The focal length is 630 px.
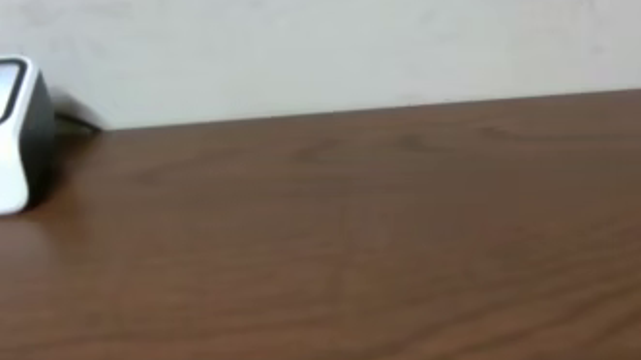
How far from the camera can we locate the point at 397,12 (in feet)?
1.861

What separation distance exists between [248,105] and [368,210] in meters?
0.207

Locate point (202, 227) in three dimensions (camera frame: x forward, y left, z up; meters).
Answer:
(0.458, 0.082, -0.034)

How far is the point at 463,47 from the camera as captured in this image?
1.910 ft

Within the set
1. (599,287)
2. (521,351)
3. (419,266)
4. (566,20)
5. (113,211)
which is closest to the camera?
(521,351)

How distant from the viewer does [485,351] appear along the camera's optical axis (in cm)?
32.3

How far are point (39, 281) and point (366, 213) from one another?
8.59 inches

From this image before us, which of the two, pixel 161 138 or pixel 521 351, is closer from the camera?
pixel 521 351

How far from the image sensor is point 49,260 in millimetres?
440

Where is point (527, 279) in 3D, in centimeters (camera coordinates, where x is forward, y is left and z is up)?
(36.9, -12.6, -6.1)

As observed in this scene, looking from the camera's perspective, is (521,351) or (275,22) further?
(275,22)

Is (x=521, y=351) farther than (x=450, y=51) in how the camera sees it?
No

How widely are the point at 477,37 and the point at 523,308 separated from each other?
312mm

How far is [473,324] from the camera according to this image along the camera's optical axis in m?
0.342

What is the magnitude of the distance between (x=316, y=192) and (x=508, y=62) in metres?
0.243

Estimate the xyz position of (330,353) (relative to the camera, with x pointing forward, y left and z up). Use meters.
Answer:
(0.335, -0.006, -0.093)

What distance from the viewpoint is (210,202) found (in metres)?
0.488

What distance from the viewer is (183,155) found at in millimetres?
562

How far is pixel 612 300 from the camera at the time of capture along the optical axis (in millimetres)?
345

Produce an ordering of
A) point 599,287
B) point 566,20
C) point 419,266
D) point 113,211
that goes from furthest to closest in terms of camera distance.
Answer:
1. point 566,20
2. point 113,211
3. point 419,266
4. point 599,287

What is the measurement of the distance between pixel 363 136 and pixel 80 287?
26.5cm

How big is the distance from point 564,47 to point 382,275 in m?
0.333

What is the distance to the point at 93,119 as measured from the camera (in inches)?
24.28
